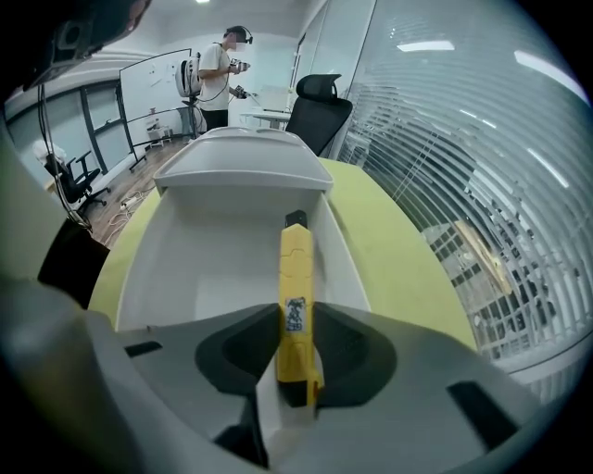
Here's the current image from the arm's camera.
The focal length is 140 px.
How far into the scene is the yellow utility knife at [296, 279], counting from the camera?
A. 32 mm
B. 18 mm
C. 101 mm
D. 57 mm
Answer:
C.
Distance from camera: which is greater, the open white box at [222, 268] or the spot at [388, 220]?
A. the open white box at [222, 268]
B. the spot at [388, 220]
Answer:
B.
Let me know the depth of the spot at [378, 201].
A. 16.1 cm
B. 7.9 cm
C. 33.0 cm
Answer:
C.
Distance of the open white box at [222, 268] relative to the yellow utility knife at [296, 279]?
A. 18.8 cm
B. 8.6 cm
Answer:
B.
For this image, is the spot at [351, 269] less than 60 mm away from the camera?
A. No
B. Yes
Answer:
A.
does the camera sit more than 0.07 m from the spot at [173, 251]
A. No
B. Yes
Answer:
B.
